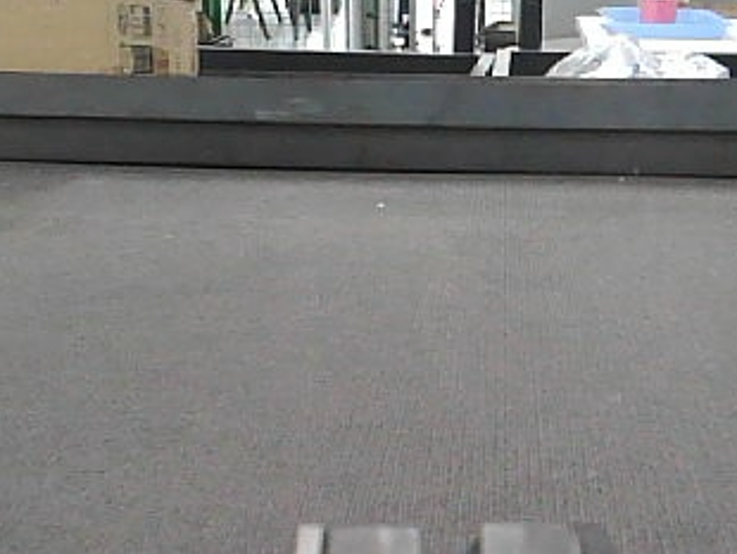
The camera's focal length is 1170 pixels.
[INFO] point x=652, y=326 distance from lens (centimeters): 64.9
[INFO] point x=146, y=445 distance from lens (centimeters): 53.6
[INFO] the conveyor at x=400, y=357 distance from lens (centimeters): 62.2
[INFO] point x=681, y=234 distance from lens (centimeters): 80.6
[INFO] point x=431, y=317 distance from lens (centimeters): 67.5
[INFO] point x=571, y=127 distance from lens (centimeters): 99.9
